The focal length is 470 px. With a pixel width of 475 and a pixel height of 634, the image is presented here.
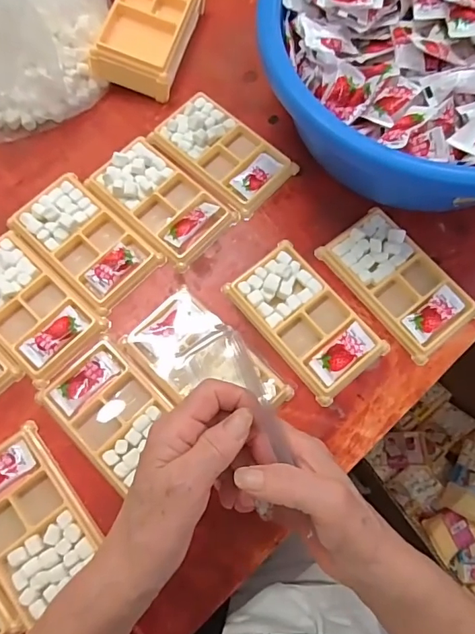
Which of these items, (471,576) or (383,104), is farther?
(471,576)

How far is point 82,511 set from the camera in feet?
1.197

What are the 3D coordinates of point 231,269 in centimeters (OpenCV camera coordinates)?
(-0.6, -4.5, 44.0)

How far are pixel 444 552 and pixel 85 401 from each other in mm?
754

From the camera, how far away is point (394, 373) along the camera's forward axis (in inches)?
16.07

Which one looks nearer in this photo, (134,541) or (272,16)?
(134,541)

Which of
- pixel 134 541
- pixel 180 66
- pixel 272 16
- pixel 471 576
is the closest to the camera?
pixel 134 541

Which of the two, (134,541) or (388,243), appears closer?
(134,541)

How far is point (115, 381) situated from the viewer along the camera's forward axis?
396 mm

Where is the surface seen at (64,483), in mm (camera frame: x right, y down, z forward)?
(-137, 132, 369)

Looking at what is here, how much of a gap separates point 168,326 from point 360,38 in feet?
1.040

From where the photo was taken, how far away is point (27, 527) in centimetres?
35.6

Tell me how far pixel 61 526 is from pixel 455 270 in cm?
40.6

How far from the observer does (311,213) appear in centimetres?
45.8

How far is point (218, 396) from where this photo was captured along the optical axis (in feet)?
0.935

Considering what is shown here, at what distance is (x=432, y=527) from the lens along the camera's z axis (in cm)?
84.5

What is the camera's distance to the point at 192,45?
52.6 centimetres

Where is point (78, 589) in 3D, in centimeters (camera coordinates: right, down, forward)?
(-8.6, 14.7, 25.2)

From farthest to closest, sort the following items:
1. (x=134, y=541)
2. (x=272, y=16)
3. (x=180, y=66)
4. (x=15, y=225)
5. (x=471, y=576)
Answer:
(x=471, y=576) > (x=180, y=66) > (x=15, y=225) > (x=272, y=16) > (x=134, y=541)

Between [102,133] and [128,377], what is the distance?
26.3 cm

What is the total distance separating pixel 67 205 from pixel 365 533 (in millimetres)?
377

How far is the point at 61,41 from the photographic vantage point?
0.487m

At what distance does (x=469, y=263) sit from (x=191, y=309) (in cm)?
26.6
